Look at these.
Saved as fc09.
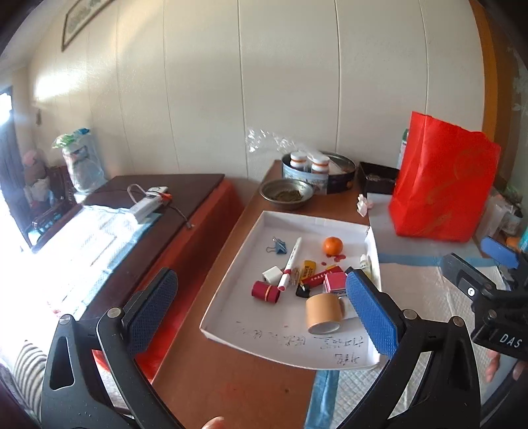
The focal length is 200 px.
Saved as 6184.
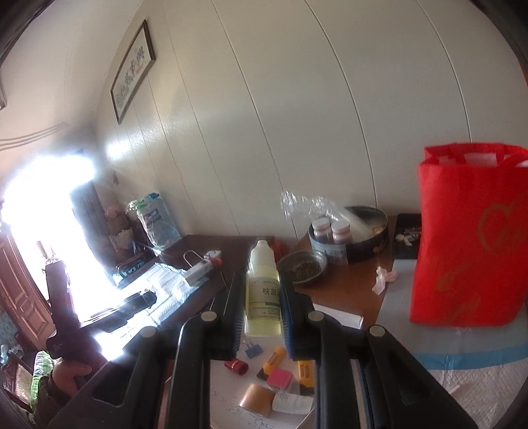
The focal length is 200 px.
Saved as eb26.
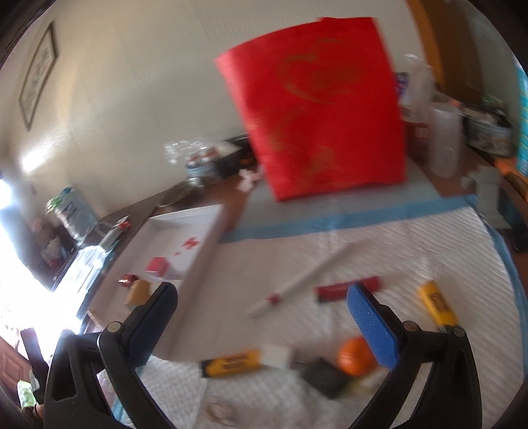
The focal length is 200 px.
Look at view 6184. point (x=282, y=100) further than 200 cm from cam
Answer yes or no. no
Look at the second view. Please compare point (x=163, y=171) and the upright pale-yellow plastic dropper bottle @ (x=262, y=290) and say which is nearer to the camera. the upright pale-yellow plastic dropper bottle @ (x=262, y=290)
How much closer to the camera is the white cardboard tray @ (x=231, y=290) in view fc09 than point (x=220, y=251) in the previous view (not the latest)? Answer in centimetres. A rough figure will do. 67 cm
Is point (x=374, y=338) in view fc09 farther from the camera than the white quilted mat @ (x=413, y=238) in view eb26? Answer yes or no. no
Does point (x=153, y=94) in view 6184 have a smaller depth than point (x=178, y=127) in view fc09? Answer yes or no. no
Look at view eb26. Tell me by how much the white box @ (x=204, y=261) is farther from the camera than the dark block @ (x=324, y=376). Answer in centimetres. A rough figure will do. approximately 19 cm
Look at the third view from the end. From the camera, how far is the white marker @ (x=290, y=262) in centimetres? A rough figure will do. approximately 34 cm
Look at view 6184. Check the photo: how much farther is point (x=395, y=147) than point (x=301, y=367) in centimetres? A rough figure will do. approximately 26 cm
